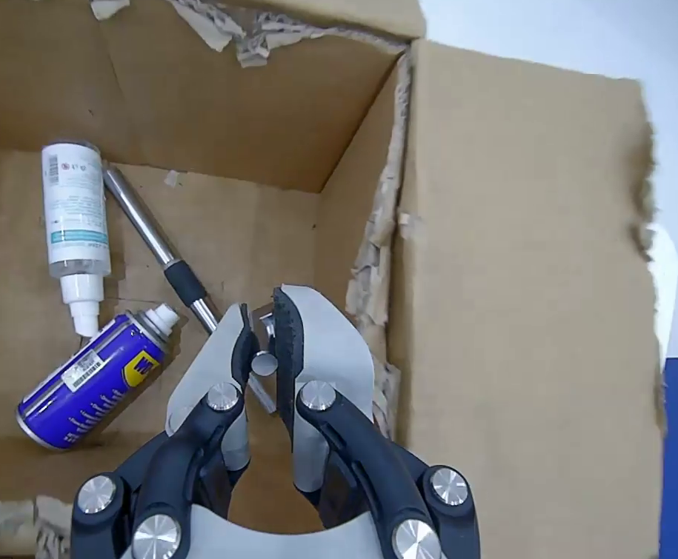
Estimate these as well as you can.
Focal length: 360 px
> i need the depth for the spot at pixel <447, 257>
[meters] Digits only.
0.157
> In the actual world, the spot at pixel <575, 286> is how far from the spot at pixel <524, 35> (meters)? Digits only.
1.634
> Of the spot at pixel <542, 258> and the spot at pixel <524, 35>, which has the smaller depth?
spot at pixel <542, 258>
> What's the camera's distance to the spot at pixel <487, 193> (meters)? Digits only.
0.167
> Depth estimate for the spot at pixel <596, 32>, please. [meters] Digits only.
1.513
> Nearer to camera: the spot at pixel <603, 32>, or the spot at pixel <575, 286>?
spot at pixel <575, 286>
